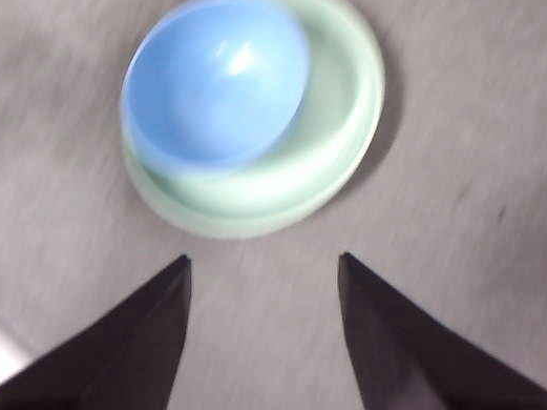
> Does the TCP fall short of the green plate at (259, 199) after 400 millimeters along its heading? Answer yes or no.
no
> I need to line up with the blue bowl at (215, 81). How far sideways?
It comes to 38 millimeters left.
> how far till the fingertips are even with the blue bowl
That'd be 276 millimeters.
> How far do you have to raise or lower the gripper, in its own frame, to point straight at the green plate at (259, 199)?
You'd move 81 millimeters down.
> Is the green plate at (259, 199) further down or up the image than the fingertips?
The green plate at (259, 199) is further up in the image.
